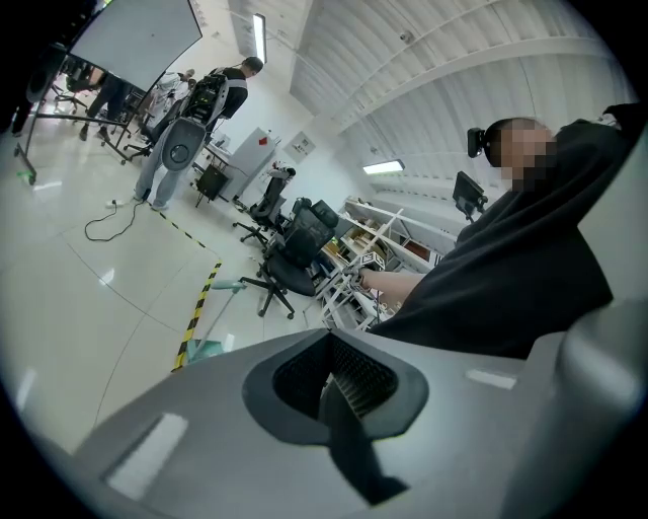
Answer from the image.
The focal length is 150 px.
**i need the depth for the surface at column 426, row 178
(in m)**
2.387

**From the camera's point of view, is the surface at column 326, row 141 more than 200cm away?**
Yes.

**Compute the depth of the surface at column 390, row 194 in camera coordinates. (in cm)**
379.8

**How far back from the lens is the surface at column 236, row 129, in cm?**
240.9

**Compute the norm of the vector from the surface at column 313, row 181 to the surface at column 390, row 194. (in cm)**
207.8

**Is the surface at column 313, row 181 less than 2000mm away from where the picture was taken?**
No.

